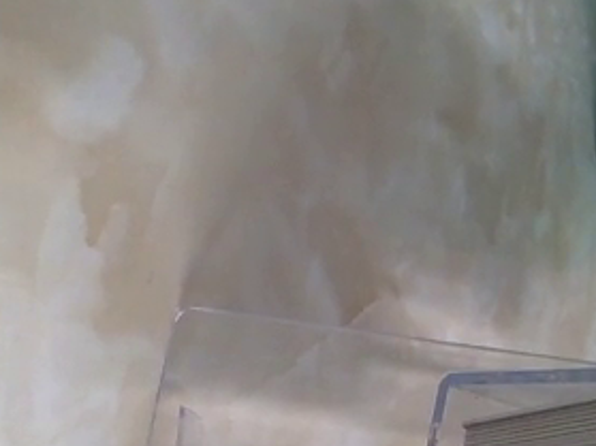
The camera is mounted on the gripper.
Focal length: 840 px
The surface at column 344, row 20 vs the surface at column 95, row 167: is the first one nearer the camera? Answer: no
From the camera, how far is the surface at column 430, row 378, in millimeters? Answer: About 286 mm.
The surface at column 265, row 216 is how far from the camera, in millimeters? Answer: It's roughly 212 mm from the lens.
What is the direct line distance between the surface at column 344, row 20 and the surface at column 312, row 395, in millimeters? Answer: Estimated: 103 mm.
